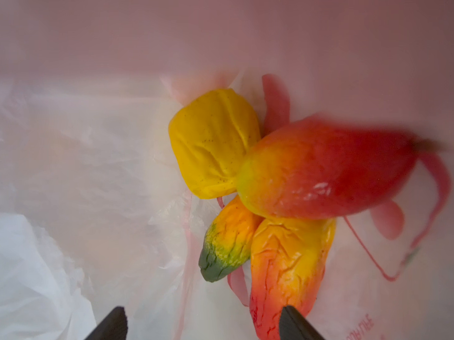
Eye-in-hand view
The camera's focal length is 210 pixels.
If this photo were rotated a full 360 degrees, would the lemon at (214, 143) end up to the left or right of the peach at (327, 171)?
left
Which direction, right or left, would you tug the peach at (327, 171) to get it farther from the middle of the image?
right
